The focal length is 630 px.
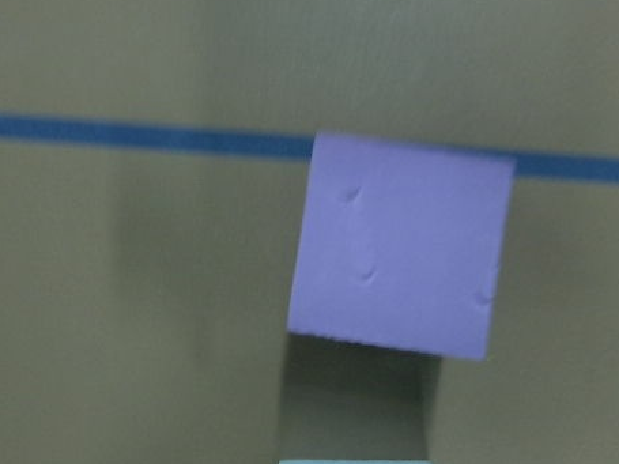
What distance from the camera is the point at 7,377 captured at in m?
0.253

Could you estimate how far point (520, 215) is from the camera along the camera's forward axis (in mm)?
249

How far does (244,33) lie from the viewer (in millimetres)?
253

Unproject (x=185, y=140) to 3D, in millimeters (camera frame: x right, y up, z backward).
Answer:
(-50, 37, -253)

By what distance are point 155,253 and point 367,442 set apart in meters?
0.114

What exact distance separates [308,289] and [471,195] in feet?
0.186

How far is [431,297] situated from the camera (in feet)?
0.623

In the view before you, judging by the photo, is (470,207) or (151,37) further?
(151,37)

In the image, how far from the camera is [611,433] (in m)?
0.245

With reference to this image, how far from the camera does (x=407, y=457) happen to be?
247 mm

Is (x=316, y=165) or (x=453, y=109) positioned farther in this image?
(x=453, y=109)

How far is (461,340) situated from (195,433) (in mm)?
120

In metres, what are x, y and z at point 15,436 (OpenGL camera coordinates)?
(-0.120, -0.083, -0.252)

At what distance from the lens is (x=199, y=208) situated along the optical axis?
252mm

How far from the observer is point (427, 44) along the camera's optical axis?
25.1cm

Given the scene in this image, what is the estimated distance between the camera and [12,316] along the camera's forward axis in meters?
0.253

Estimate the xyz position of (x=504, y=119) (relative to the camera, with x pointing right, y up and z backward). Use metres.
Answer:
(0.077, 0.045, -0.250)

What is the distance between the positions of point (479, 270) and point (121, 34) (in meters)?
0.169

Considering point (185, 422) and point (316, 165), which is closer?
point (316, 165)

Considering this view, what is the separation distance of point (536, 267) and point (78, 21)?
0.683ft
